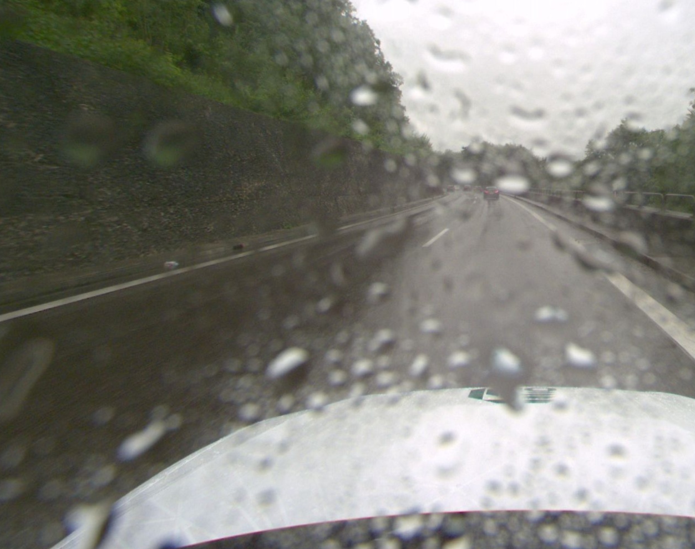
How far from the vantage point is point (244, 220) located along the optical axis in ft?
56.3

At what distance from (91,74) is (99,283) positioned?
4.95 m

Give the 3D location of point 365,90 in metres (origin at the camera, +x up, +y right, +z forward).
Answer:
(26.35, 2.75, 77.80)

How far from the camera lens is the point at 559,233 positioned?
15.7 metres

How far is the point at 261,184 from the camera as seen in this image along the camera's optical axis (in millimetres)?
18936

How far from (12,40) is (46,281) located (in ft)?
14.6

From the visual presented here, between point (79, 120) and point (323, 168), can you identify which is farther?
point (323, 168)

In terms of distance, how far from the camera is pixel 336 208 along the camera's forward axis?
25.5 meters

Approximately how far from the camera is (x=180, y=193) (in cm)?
1461

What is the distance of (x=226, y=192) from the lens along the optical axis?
665 inches

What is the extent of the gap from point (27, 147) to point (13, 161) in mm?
349

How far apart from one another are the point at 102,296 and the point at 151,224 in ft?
14.6

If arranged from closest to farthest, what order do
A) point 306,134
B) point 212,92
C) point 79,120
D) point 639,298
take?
point 639,298 → point 79,120 → point 212,92 → point 306,134

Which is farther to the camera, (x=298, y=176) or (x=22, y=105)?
(x=298, y=176)

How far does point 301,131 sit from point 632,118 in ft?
152

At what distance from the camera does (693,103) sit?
27259 millimetres

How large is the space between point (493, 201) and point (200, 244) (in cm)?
4800

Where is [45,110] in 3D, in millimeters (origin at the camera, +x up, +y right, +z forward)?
(3066, -5234, 11445)

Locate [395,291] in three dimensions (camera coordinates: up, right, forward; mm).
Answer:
(-242, 766, 8235)

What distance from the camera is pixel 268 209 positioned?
62.2 ft

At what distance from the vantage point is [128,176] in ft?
43.4

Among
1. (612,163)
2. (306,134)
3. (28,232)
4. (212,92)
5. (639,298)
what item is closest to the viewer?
(639,298)

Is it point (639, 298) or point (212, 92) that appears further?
point (212, 92)
